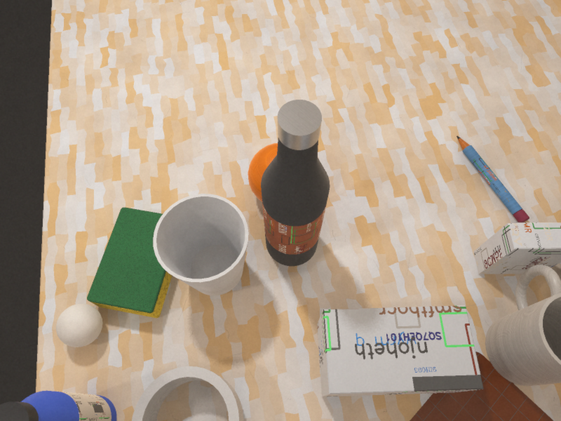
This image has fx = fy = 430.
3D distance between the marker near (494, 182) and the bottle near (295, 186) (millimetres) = 306
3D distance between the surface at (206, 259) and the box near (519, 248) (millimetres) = 321
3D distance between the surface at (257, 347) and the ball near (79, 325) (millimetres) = 177
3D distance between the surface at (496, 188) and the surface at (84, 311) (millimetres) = 481
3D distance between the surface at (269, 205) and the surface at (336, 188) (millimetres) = 181
